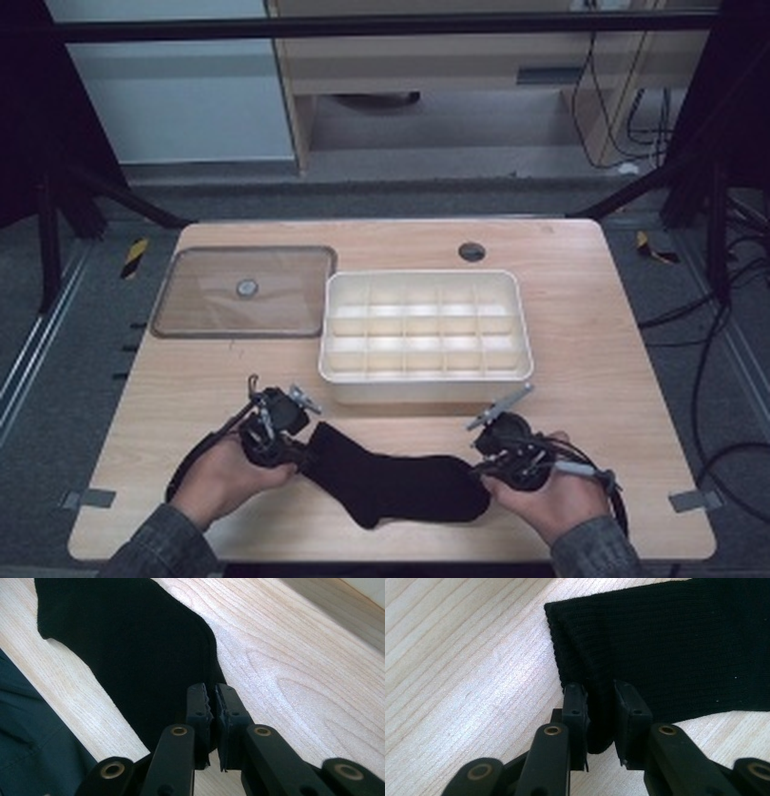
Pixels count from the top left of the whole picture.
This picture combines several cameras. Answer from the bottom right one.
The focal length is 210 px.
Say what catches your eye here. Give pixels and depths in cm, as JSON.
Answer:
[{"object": "ribbed sock", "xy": [670, 643], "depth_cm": 9.8}]

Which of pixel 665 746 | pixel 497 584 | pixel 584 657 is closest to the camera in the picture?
pixel 665 746

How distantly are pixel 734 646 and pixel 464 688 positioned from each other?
14.0cm

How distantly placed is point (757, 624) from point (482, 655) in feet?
0.470

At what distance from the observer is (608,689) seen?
0.094 meters

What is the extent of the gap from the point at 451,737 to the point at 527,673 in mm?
53

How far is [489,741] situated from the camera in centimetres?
11.1

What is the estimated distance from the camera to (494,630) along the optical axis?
112mm

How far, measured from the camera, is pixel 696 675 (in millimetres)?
99

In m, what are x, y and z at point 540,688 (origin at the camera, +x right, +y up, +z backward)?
(-0.020, -0.001, -0.113)

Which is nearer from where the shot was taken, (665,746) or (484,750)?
(665,746)

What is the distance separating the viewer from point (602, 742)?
0.094m

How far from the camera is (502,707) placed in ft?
0.366

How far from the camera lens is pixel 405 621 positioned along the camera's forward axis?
0.356 ft

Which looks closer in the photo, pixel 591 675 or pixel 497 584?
pixel 591 675

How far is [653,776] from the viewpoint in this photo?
0.068m

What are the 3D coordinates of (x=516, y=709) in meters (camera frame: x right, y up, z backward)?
(-0.033, -0.012, -0.112)

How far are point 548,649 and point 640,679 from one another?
0.052m
